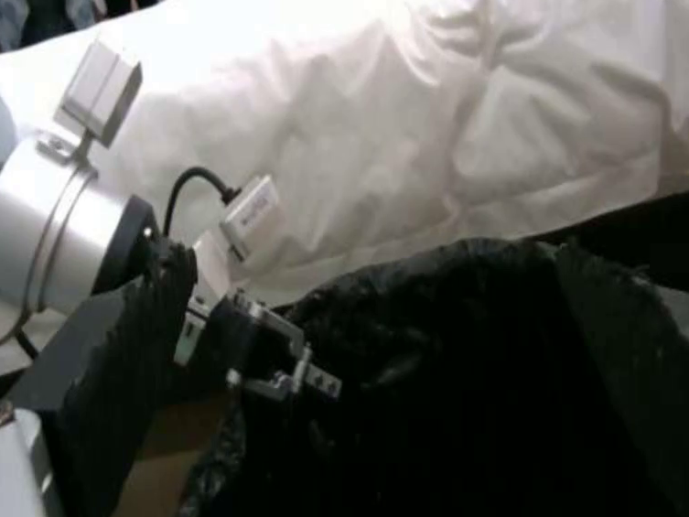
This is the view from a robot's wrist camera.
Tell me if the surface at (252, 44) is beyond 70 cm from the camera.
no
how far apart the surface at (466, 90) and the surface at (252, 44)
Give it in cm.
~22.3 cm
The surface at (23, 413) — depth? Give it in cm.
~6.7 cm
